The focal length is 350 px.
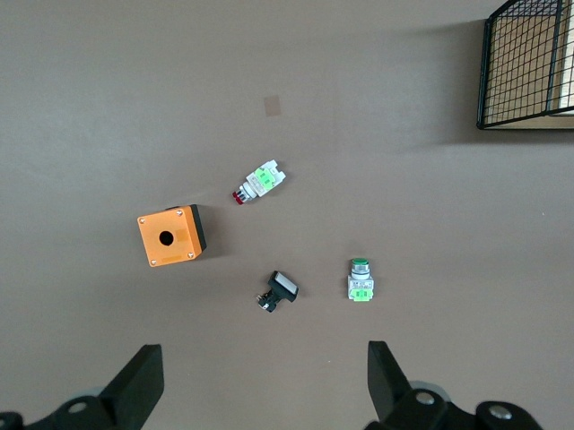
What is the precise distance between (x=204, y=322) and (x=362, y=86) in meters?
0.461

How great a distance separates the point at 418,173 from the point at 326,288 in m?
0.236

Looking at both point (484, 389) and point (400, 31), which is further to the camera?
point (484, 389)

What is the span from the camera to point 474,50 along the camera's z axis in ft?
1.667

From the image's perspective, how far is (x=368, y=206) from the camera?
551 millimetres

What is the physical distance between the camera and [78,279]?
586 mm

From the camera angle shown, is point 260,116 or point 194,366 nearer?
point 260,116

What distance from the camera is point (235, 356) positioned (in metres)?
0.602

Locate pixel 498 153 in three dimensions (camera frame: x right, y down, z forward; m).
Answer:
(0.321, -0.101, 0.532)

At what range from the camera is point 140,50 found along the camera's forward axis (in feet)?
1.711

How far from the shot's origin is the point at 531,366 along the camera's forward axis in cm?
58.7

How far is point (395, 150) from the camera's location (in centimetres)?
53.5

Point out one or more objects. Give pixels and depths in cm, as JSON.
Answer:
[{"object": "switches", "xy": [284, 287], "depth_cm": 54.8}]

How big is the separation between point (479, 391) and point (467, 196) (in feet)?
1.122

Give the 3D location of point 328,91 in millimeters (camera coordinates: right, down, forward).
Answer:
(59, -192, 524)

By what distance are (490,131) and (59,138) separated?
2.205 ft

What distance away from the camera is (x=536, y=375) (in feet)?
1.934

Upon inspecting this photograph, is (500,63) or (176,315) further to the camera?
(176,315)
